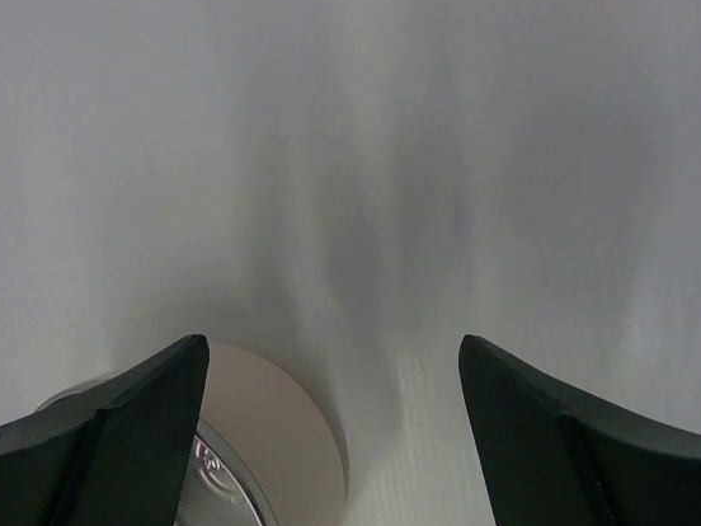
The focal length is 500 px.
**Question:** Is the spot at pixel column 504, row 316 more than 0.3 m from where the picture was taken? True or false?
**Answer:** False.

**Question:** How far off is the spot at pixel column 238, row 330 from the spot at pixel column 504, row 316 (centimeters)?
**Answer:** ~10.9 cm.

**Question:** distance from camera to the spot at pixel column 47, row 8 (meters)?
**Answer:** ~0.227 m.

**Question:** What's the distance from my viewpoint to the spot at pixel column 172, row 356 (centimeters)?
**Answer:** ~12.2 cm.

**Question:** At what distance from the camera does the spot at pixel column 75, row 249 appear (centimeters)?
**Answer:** ~23.8 cm.

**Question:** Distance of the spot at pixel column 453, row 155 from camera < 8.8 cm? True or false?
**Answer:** False.

